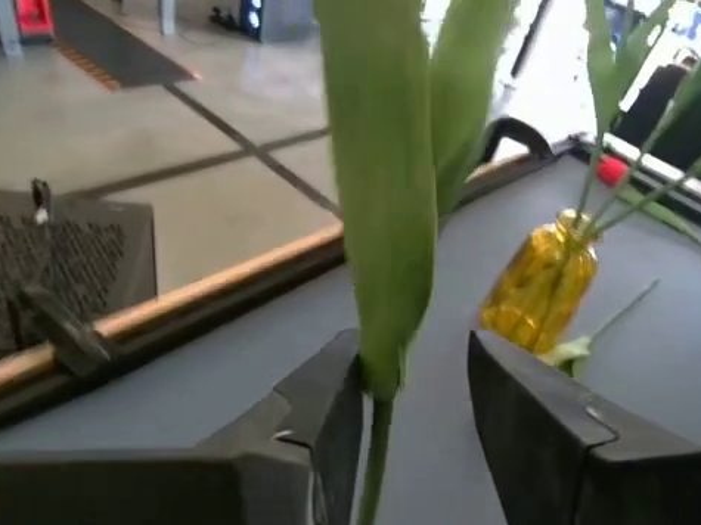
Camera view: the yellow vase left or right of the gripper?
Right
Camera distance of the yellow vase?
About 14.1 inches
